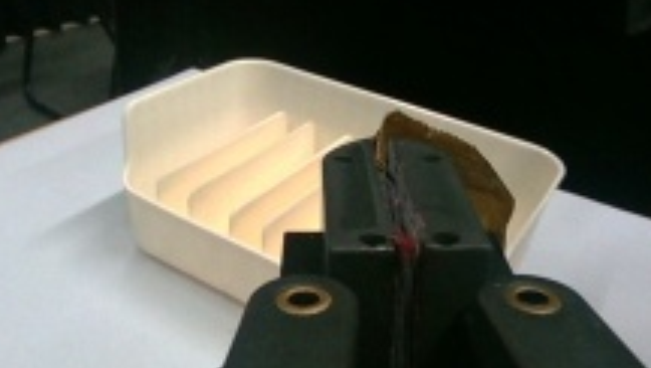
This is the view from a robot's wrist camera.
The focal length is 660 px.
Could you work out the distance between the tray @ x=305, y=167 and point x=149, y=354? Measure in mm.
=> 136 millimeters
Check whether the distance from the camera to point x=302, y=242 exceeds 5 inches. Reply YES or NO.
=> NO
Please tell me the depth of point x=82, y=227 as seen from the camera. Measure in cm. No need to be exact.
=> 43 centimeters
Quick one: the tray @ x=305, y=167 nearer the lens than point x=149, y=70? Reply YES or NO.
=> YES
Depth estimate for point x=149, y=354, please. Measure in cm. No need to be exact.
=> 34 centimeters
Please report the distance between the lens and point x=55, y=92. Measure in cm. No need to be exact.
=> 204 centimeters
